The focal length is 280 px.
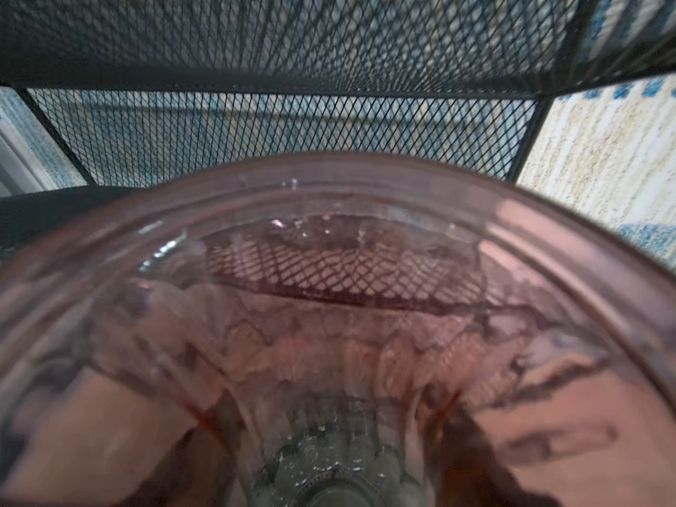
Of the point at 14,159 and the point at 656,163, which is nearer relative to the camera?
the point at 656,163

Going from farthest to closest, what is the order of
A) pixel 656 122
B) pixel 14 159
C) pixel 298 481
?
pixel 14 159 → pixel 656 122 → pixel 298 481

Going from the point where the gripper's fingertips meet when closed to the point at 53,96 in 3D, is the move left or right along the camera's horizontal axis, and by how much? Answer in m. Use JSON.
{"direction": "left", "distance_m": 0.198}

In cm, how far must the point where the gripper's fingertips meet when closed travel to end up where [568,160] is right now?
20.1

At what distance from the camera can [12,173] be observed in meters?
0.245

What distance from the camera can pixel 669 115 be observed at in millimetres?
162

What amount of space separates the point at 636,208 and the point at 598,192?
0.031 meters

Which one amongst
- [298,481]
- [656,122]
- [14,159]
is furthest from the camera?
[14,159]

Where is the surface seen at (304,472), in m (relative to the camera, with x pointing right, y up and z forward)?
(-0.007, -0.045, 0.064)

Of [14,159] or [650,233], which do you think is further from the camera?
[14,159]

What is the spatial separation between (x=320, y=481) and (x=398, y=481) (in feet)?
0.175

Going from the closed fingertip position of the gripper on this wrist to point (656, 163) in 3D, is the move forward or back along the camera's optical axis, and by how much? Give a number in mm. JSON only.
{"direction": "forward", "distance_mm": 81}

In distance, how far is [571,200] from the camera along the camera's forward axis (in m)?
0.199

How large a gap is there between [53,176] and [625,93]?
1.399 feet

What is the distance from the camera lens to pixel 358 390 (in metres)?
0.066

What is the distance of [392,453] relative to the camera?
0.070 meters

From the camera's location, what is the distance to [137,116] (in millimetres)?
196

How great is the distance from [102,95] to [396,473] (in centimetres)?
26.0

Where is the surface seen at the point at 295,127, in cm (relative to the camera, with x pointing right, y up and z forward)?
(-2.8, 7.8, 18.5)

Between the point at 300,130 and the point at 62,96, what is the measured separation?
0.171m

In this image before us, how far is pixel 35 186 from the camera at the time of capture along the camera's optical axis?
25.3 cm

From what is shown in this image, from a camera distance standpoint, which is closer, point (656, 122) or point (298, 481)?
point (298, 481)

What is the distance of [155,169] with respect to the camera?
0.222 metres

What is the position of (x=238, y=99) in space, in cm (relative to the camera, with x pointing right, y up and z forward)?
(-6.4, 9.2, 17.8)

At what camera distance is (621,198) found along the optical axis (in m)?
0.194

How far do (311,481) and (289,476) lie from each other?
0.033ft

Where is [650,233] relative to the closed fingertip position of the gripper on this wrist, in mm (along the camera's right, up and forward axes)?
(226, 61, 111)
